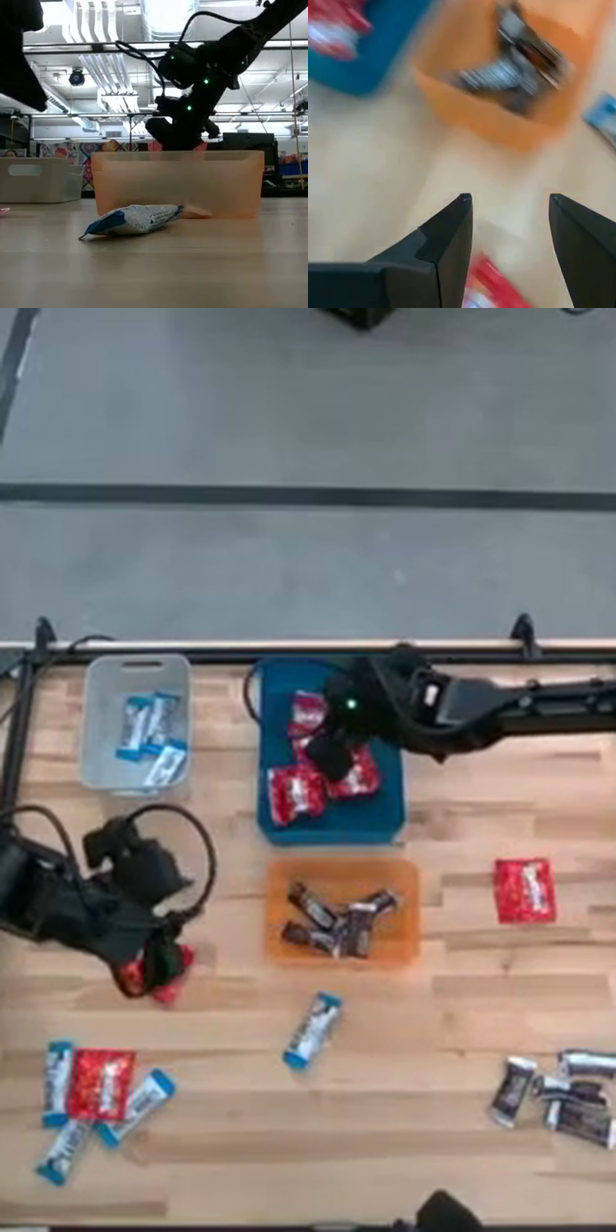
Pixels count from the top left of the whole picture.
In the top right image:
If we only count the gripper's forward direction, how far is the red candy at x=492, y=287 from the fingertips? I need it in inches. Leave out the unit.
2.5
Which way, up or down in its own camera frame, should the end effector shift to point directly at the red candy at x=492, y=287?
down
Could you tell me how far to the left or right the red candy at x=492, y=287 is from the fingers? I need it in inches.
left 0.2
